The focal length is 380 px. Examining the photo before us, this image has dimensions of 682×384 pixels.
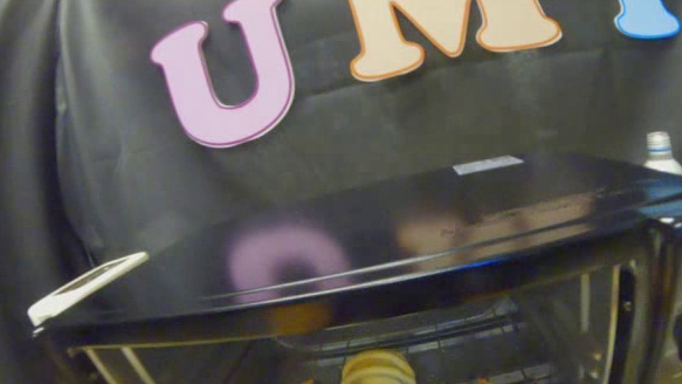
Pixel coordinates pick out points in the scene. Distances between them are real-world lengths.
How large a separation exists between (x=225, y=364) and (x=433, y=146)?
48.0 centimetres

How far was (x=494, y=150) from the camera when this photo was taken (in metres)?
0.582

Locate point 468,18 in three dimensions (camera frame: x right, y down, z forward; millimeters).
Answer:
(190, -328, 535)

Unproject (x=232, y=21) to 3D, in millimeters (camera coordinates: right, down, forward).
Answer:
(-212, -365, 629)

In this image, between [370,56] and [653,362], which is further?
[370,56]

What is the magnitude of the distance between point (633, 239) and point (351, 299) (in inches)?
3.53

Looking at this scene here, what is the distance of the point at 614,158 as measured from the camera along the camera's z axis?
540 mm

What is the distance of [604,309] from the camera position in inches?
5.15

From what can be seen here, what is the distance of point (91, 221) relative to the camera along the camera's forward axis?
80.4 cm

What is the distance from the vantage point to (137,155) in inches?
29.09

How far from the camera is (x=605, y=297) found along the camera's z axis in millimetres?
130

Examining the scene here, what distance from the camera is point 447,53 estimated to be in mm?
556

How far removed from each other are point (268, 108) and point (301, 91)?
0.068m

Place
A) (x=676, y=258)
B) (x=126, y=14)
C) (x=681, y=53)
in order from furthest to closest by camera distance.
(x=126, y=14) > (x=681, y=53) > (x=676, y=258)

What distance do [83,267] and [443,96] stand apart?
35.56 inches

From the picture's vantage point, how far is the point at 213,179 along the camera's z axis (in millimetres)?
710

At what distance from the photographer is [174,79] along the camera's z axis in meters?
0.687

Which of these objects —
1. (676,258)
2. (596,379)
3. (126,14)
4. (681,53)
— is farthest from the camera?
(126,14)

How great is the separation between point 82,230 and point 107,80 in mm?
405

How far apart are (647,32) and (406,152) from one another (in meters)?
0.530

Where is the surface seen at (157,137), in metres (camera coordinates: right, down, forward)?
(-0.379, -0.136, 0.719)

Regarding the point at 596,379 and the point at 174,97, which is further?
the point at 174,97

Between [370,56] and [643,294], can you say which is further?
[370,56]
